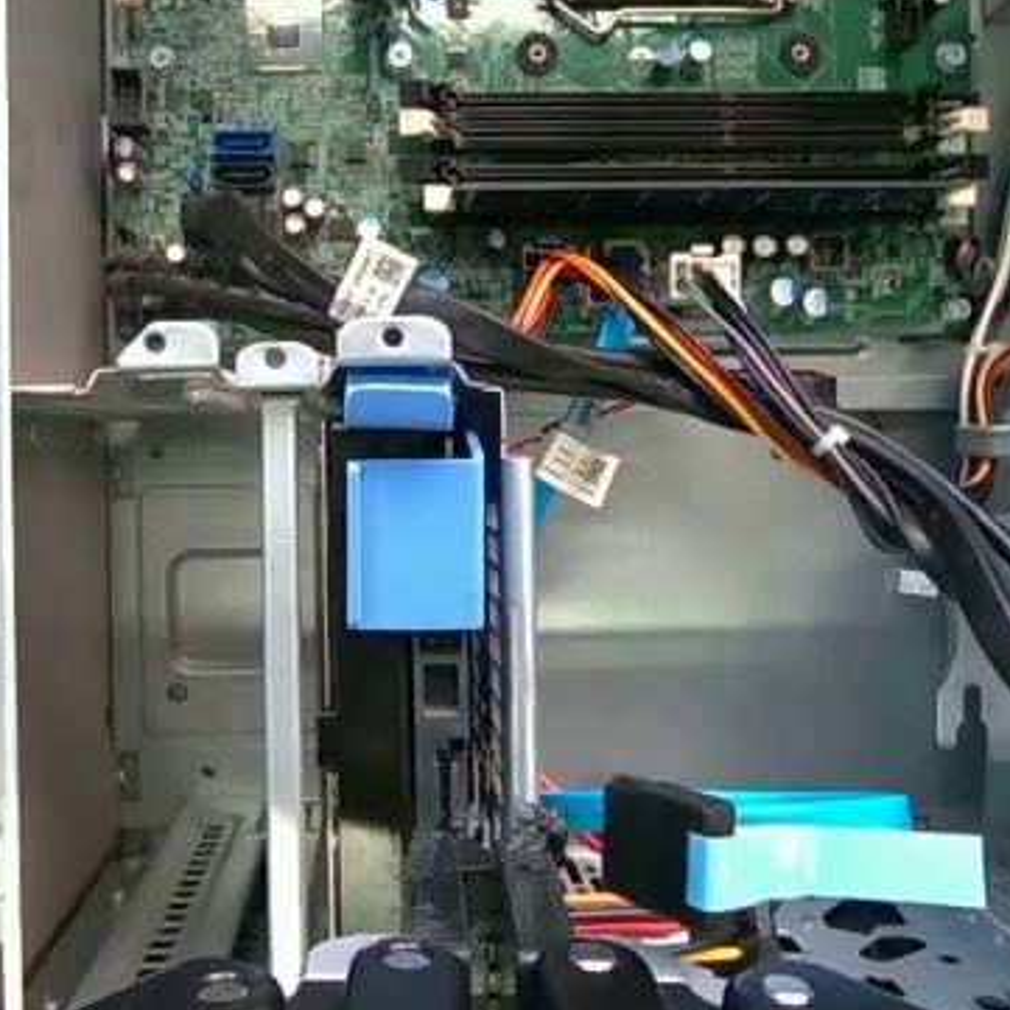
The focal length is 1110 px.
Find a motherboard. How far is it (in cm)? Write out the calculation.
Location: (471, 15)
Edges: (107, 55), (969, 55)
Size in pixels = 969 - 107 = 862 px
Real size: about 24.3 cm
Depth = focal length * real size / size in pixels = 1110 * 24.3 / 862 = 31.3 cm
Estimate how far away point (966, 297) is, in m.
0.313
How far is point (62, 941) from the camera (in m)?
0.235
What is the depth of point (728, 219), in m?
0.305
